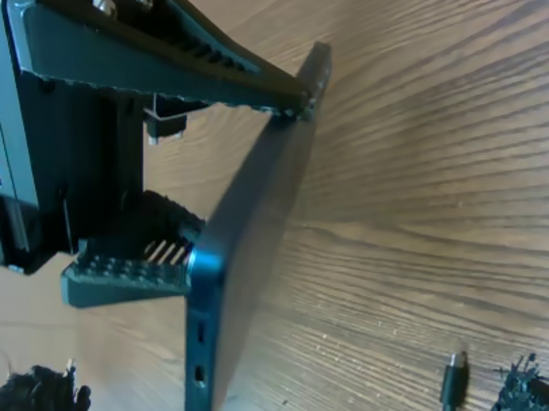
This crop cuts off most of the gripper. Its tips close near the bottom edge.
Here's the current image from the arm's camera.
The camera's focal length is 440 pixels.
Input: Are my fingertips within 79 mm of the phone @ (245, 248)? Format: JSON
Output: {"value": true}
